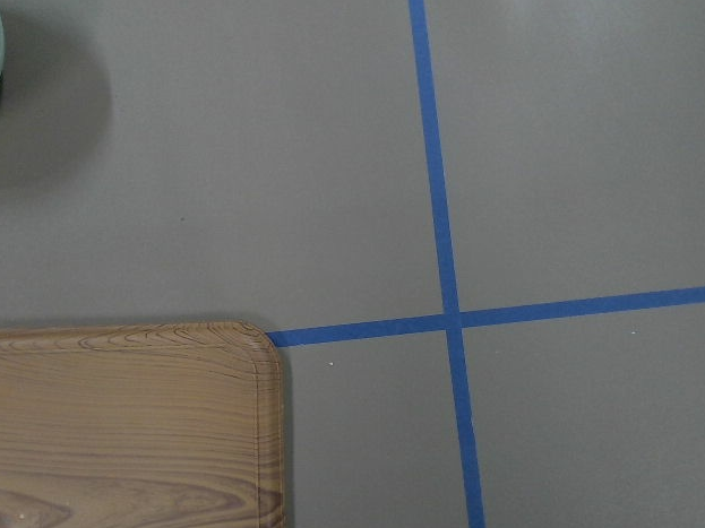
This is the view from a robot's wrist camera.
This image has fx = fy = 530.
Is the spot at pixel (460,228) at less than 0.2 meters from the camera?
no

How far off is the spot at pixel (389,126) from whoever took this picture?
around 0.345 meters

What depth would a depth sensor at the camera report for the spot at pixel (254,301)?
around 0.333 meters

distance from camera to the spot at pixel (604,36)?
around 0.353 meters

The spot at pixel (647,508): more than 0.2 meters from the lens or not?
yes

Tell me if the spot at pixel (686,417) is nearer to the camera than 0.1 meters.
no

